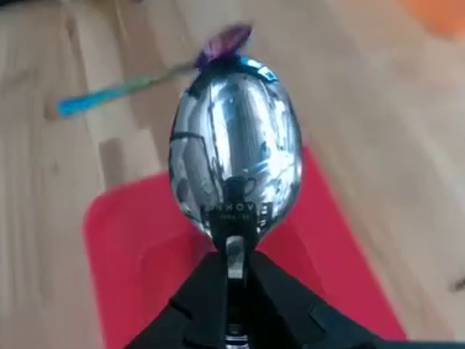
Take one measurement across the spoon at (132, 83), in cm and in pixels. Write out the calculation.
Actual size ≈ 17.3 cm
Edges: (61, 115), (250, 32)
Size in pixels = √((250 − 61)² + (115 − 32)²) = 206 px
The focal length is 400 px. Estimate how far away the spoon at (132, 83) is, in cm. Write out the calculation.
Distance from the camera = focal length × actual size / size in pixels = 400 × 17.3 / 206 = 33.6 cm
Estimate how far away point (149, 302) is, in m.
0.255
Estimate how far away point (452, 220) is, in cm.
24.7
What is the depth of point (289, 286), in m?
0.082
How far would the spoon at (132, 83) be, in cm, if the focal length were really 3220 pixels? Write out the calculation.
Distance from the camera = focal length × actual size / size in pixels = 3220 × 17.3 / 206 = 270.4 cm
